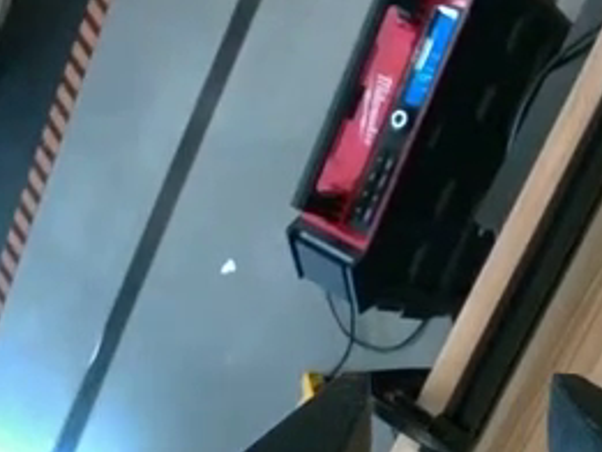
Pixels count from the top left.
Operator: The spot at (x=280, y=284) and the spot at (x=3, y=10): which of them is farther from the lens?
Robot: The spot at (x=3, y=10) is more distant.
Operator: How far into the scene is the spot at (x=72, y=365), counting from the camera?
Robot: About 2.14 meters from the camera.
Operator: what depth is the spot at (x=342, y=65) at
Robot: Depth: 1.67 meters.
Operator: depth check: the spot at (x=204, y=74) vs the spot at (x=111, y=12), which is farther
Robot: I'd go with the spot at (x=111, y=12).
Operator: Judge whether the spot at (x=206, y=252) lies more than 1 meter away from the camera. True or false?
Robot: true
